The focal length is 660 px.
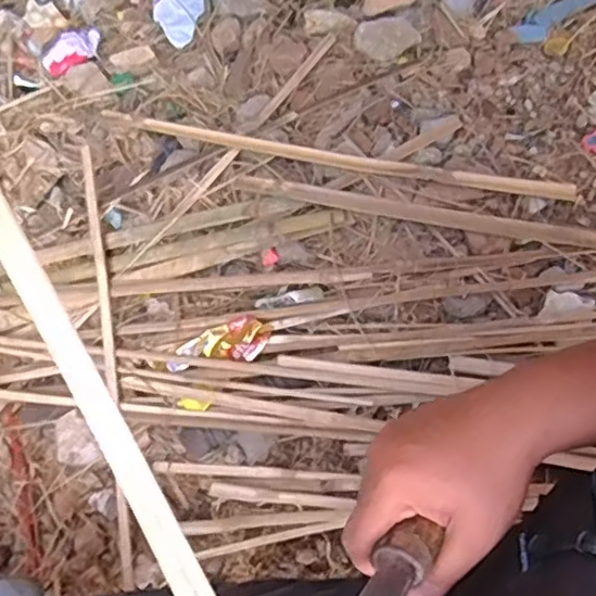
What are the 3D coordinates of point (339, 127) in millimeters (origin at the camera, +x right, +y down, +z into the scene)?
(65, -266, 1020)

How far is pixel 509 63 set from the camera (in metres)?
1.019

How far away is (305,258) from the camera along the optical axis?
37.84 inches

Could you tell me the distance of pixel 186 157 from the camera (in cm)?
104.2

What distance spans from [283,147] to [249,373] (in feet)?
1.134

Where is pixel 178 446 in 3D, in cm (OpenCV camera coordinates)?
(-15.1, 19.0, 89.4)

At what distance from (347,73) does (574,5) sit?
40.6 cm

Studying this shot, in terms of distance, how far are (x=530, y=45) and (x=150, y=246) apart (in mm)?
682

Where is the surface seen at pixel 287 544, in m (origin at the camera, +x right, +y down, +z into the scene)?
(-0.010, 0.299, 0.835)

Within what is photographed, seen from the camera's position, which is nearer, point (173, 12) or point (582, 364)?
point (582, 364)

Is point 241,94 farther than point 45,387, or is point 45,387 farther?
point 241,94

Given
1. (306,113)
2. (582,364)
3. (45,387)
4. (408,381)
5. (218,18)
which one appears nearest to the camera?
(582,364)

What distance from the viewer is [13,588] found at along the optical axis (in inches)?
25.19

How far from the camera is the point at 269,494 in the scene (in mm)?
838

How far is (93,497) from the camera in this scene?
34.80 inches

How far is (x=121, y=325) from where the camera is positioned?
95.9 cm

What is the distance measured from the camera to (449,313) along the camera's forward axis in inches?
34.65

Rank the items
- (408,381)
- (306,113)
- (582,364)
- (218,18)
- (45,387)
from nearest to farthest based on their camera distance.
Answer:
1. (582,364)
2. (408,381)
3. (45,387)
4. (306,113)
5. (218,18)

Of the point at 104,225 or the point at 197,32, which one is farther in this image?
the point at 197,32

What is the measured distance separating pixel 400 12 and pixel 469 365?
62.8 cm

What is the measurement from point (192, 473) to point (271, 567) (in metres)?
0.154

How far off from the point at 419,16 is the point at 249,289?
53.8 centimetres

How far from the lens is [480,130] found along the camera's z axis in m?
0.985
